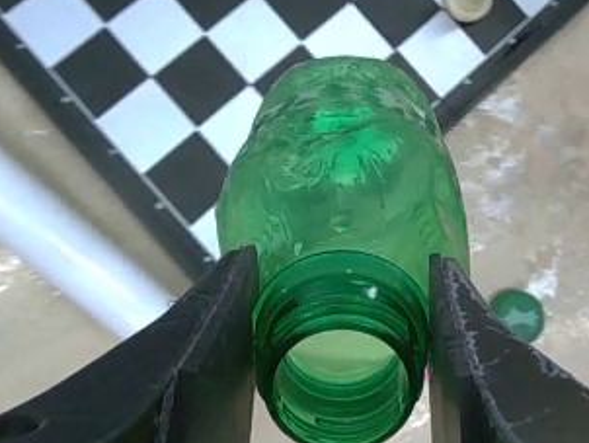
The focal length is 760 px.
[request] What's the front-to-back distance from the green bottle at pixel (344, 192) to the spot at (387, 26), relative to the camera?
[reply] 24.6 cm
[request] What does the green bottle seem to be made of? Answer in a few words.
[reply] Clear green plastic
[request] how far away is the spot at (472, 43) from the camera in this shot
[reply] 40.3 cm
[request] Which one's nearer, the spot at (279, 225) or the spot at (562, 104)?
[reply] the spot at (279, 225)
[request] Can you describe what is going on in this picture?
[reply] A gripper with two dark fingers is at a green bottle, with the bottle's open mouth facing the camera. Behind it is a black-and-white checkered board with a dark border, lying on a mottled tan surface. A small round green object sits to the right and a pale tube-like object runs along the left.
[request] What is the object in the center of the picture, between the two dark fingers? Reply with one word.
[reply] Bottle
